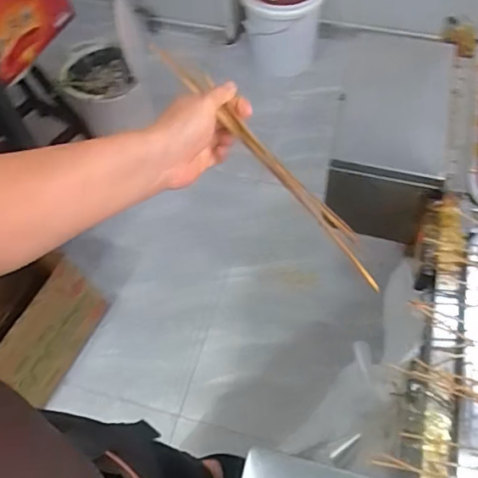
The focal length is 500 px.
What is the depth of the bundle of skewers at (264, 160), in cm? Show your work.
Edges: (157, 48), (378, 288)
Real span: about 36.7 cm
Span in the image = sqrt((378 - 157)^2 + (288 - 48)^2) = 326 px
Distance = focal length * real span / span in the image = 500 * 36.7 / 326 = 56.3 cm
